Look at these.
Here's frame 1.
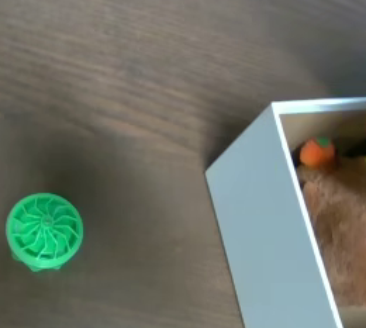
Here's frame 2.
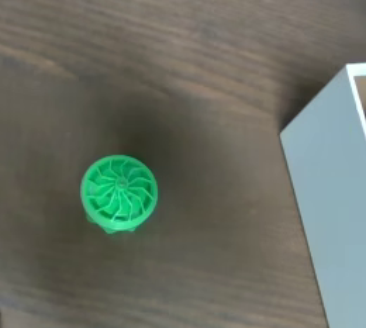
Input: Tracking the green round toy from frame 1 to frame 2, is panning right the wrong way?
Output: no
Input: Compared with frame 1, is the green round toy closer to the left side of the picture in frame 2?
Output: no
